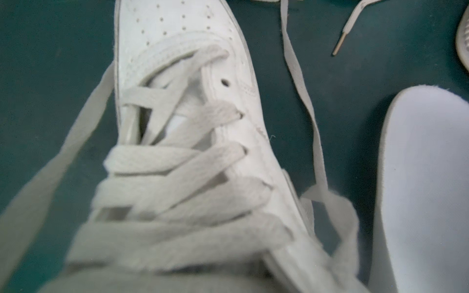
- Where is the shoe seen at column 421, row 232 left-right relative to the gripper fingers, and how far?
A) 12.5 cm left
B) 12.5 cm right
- B
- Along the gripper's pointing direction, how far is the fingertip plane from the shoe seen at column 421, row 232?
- 1.7 cm.
